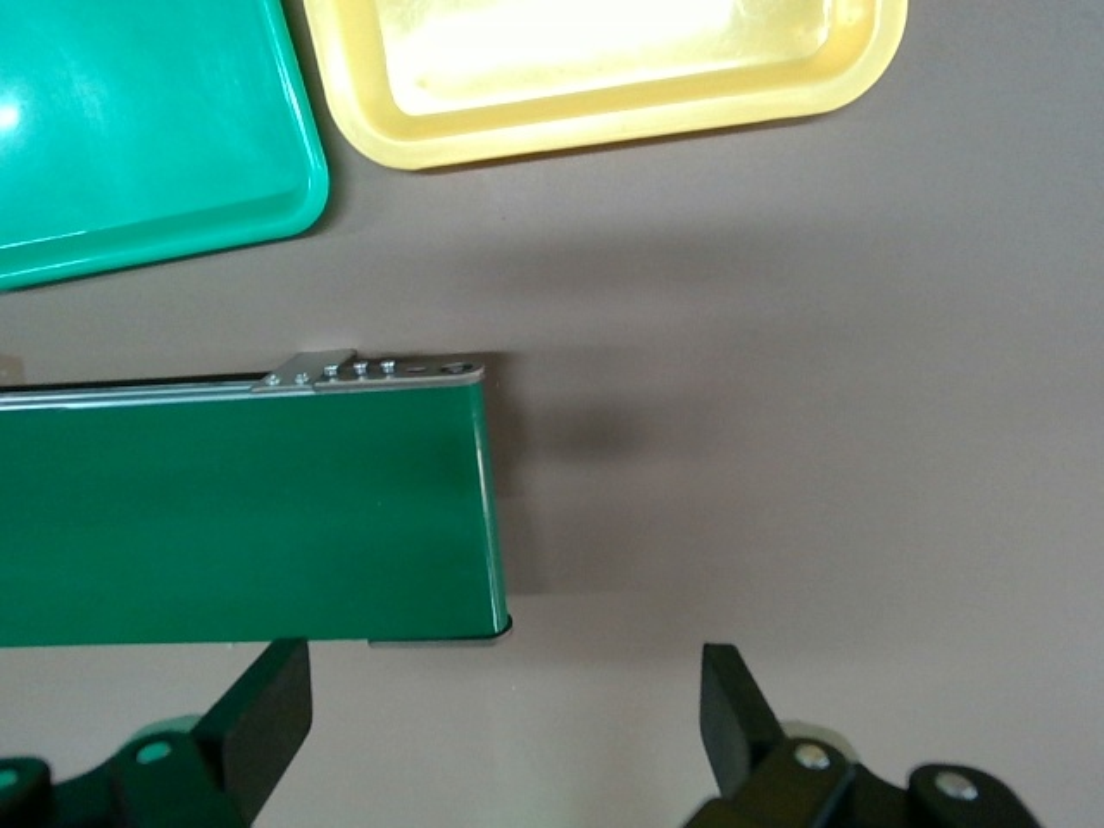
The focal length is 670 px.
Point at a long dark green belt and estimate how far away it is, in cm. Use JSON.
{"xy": [307, 499], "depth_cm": 34.9}
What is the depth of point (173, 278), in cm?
38.0
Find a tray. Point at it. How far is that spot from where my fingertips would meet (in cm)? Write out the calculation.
Where the fingertips would meet: at (512, 660), depth ≈ 16.4 cm
Tray: at (435, 81), depth ≈ 33.4 cm
Forward = object depth − fingertip depth = 33.4 − 16.4 = 17.0 cm
Right of the fingertips ≈ -5.0 cm
Down from the fingertips ≈ -22.8 cm
Straight-line distance = √(forward² + right² + down²) = √(17.0² + (-5.0)² + (-22.8)²) = 28.9 cm
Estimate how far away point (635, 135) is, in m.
0.318
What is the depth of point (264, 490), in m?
0.347
